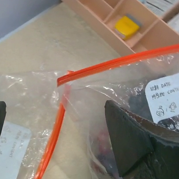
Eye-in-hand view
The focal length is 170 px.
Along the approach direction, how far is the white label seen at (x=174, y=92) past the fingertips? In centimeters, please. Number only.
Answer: 5.4
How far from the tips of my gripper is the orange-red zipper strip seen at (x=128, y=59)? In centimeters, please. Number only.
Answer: 11.9
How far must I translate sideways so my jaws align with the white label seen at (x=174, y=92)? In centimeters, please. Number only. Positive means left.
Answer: -15.7
